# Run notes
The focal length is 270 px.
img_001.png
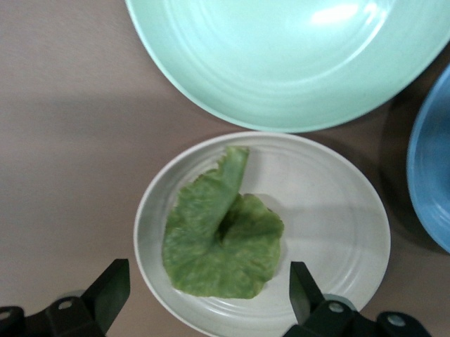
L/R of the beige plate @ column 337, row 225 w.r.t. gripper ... right
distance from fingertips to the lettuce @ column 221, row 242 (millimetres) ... 62
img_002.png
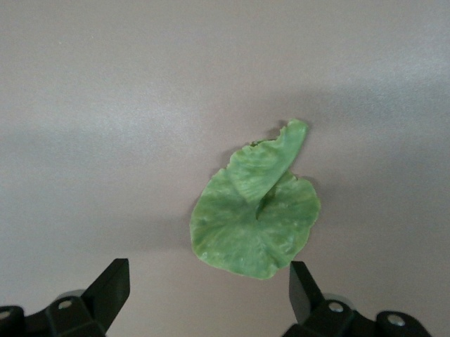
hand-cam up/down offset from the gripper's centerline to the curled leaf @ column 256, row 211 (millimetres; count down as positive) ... -21
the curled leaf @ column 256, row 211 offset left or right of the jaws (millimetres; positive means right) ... 36
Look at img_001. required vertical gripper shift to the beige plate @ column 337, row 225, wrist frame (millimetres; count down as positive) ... -15
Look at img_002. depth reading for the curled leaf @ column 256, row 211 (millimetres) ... 237
